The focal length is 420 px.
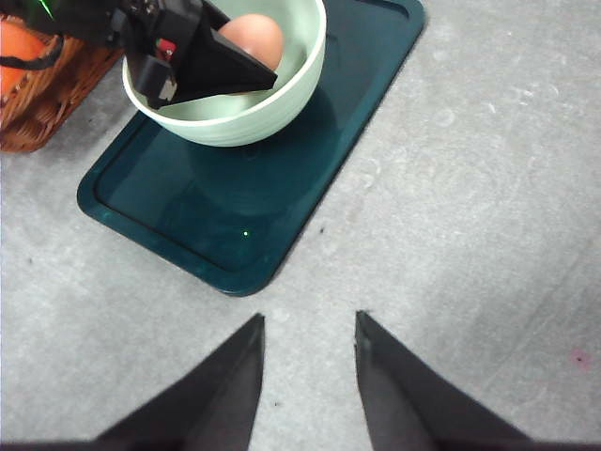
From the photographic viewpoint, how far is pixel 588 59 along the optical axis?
0.297 meters

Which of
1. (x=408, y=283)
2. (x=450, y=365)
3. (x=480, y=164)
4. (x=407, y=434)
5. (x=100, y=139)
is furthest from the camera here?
(x=100, y=139)

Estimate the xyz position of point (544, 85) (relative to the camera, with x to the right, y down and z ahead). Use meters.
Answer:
(0.162, -0.096, 0.294)

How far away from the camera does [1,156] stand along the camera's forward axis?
34.0 centimetres

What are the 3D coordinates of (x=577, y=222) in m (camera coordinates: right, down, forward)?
(0.159, -0.001, 0.253)

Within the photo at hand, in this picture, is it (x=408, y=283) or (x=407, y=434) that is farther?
(x=408, y=283)

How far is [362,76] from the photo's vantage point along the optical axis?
0.315m

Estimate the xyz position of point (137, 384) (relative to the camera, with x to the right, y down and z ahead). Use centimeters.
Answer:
(-10.1, 9.5, 25.2)

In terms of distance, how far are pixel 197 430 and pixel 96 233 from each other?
265 millimetres

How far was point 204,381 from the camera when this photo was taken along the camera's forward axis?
0.280 ft

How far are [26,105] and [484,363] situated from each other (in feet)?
1.050

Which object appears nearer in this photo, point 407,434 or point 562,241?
point 407,434

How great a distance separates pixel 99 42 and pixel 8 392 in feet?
0.707

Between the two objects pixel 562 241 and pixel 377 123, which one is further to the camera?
pixel 377 123

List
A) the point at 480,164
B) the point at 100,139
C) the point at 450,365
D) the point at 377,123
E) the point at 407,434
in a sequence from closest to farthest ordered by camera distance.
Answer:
the point at 407,434, the point at 450,365, the point at 480,164, the point at 377,123, the point at 100,139

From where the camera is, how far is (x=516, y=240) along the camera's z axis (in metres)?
0.254

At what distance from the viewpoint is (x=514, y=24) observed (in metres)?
0.318

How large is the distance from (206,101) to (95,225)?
4.66 inches

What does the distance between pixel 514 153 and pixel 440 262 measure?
9.0 centimetres

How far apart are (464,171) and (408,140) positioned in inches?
1.68

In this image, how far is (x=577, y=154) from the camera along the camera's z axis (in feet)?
0.887

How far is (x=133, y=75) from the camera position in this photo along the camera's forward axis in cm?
22.4

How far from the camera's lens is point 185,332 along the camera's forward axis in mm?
261
